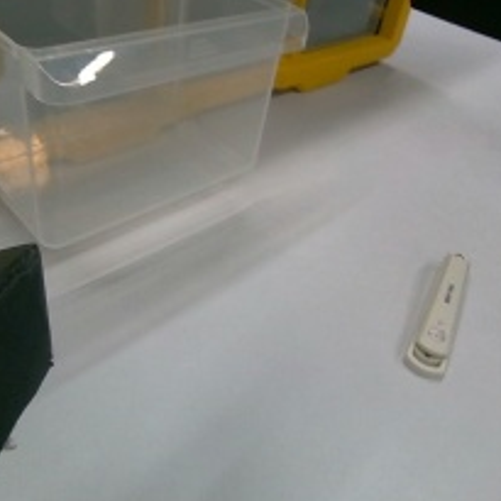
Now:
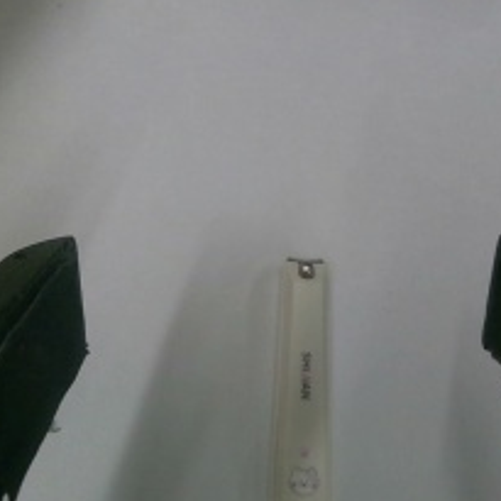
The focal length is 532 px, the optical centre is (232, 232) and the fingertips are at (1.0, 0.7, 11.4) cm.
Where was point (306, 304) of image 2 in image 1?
[457, 265]
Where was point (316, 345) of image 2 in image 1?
[458, 284]
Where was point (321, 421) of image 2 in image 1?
[454, 316]
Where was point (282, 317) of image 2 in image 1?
[439, 272]
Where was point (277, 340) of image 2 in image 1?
[432, 281]
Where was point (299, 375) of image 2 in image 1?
[445, 292]
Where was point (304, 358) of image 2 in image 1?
[450, 286]
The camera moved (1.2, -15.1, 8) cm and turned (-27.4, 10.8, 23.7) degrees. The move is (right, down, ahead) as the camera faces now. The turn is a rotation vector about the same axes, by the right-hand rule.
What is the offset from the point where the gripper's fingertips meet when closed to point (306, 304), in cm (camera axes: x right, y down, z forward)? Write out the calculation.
Match in image 1: (457, 265)
Lens distortion: small
With the camera's turn undone = (457, 265) rotated by (27.4, -10.8, -23.7) degrees = (307, -73)
Shift in y = -73 - 304 = -377 px
Pixels from centre = -73 - 232 = -305 px
Depth = (focal length * move down - pixels from centre * move ahead) / shift = (532 * (-15.1) - (-305) * 8) / (-377) = (-8033.2 - (-2440)) / (-377) = -5593.2 / (-377) = 14.8 cm
Right of the camera = (x - centre x) * depth / focal length = (306 - 232) * 14.8 / 532 = 2.1 cm
Down from the camera = (y - centre y) * depth / focal length = (304 - 232) * 14.8 / 532 = 2.0 cm
Offset = (right, down, depth) - fingertips = (2.1, 2.0, 14.8) - (1.0, 0.7, 11.4) = (1.1, 1.3, 3.4) cm
Would the fingertips close on that exact spot? no
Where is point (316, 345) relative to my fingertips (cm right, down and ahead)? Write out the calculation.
Match in image 1: (458, 284)
Lens distortion: small
With the camera's turn undone = (458, 284) rotated by (27.4, -10.8, -23.7) degrees = (313, -52)
Shift in y = -52 - 345 = -397 px
Pixels from centre = -52 - 232 = -284 px
Depth = (focal length * move down - pixels from centre * move ahead) / shift = (532 * (-15.1) - (-284) * 8) / (-397) = (-8033.2 - (-2272)) / (-397) = -5761.2 / (-397) = 14.5 cm
Right of the camera = (x - centre x) * depth / focal length = (316 - 232) * 14.5 / 532 = 2.3 cm
Down from the camera = (y - centre y) * depth / focal length = (345 - 232) * 14.5 / 532 = 3.1 cm
Offset = (right, down, depth) - fingertips = (2.3, 3.1, 14.5) - (1.0, 0.7, 11.4) = (1.3, 2.4, 3.1) cm
Would the fingertips close on that exact spot? no
